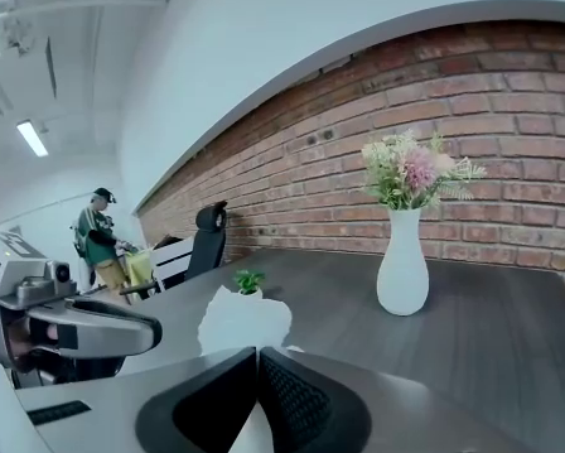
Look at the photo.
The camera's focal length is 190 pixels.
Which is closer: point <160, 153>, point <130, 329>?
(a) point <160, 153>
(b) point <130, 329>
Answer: (b) point <130, 329>
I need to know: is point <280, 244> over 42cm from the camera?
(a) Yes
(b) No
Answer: (a) Yes
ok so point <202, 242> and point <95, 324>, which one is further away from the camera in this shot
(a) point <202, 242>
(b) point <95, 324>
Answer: (a) point <202, 242>
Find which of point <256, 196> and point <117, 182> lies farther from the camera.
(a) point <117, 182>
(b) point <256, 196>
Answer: (a) point <117, 182>
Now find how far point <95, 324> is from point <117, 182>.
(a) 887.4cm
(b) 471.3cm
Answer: (b) 471.3cm
